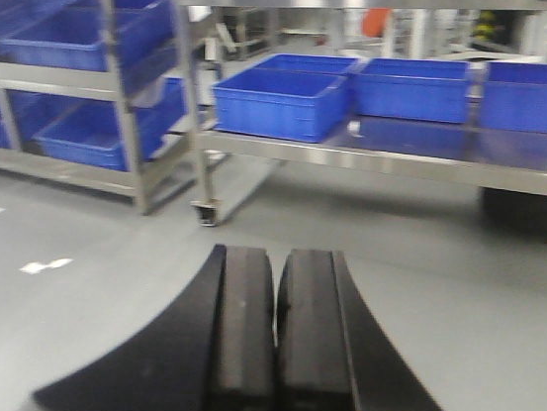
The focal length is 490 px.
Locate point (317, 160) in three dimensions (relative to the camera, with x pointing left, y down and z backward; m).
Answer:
(-0.146, -0.147, -1.599)

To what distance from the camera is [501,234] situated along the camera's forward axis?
1.791 m

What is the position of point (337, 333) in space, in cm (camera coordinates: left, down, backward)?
(-1.2, 2.3, -9.1)

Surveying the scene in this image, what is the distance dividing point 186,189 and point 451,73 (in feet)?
3.896

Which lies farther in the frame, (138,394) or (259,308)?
(259,308)

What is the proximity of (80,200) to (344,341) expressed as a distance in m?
2.169

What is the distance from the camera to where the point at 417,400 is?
7.5 centimetres

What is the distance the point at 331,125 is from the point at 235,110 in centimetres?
34.8

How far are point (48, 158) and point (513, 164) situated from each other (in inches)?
75.35

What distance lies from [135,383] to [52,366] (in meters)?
1.408

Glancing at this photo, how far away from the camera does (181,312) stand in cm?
9.4

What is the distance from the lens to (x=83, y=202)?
207.8cm

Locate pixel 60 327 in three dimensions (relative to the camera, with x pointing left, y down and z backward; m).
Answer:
(0.611, 0.349, -1.427)

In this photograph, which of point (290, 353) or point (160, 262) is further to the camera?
point (160, 262)

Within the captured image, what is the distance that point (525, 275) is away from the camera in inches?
63.05

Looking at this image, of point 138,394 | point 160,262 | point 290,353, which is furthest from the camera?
point 160,262

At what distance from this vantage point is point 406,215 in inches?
75.90

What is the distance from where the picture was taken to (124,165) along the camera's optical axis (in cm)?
209.9

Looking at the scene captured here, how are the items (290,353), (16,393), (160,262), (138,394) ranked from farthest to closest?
(160,262)
(16,393)
(290,353)
(138,394)

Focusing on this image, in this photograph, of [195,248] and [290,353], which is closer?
[290,353]

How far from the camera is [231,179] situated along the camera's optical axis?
2269 millimetres

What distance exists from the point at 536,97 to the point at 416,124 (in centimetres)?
37.3

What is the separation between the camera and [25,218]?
1972mm
